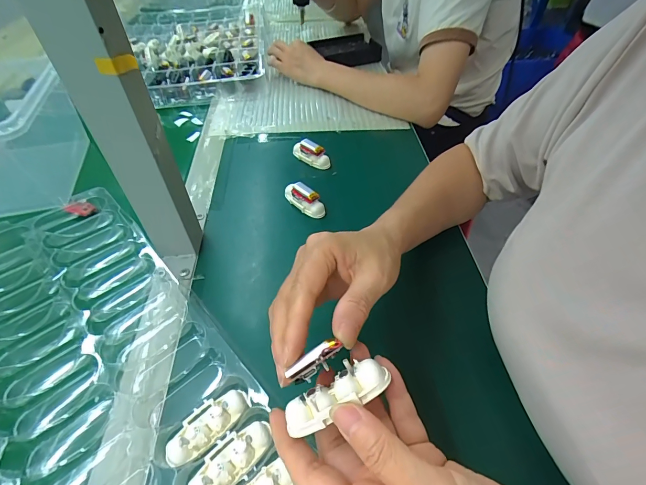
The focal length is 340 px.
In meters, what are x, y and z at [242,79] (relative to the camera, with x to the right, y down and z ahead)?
(-0.144, -0.291, 0.602)

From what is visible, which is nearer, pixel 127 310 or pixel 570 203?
pixel 570 203

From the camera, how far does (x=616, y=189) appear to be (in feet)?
0.64

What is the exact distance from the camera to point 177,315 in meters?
0.32

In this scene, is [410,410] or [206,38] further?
[206,38]

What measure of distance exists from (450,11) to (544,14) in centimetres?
214.3

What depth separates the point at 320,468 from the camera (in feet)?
0.59

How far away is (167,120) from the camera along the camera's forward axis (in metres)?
0.61

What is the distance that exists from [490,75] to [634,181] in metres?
0.61

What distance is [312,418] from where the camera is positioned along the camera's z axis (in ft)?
0.61

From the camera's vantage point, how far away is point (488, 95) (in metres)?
0.73

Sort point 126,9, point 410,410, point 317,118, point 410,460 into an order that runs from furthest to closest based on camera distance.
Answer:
point 126,9
point 317,118
point 410,410
point 410,460

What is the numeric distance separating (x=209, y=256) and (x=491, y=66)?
0.66 m

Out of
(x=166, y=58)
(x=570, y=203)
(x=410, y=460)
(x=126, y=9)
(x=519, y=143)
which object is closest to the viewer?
(x=410, y=460)

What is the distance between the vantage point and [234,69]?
0.62 metres

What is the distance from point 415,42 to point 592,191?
1.816ft

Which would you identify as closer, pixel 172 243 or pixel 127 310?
pixel 127 310

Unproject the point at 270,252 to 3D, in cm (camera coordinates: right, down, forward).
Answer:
(-5.8, 1.1, 37.5)

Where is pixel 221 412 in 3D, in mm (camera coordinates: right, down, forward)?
(-76, 126, 250)

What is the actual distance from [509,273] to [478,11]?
44.3cm

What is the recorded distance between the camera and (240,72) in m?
0.62

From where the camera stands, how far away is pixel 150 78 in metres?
0.60

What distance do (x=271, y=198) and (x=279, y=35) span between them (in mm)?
602
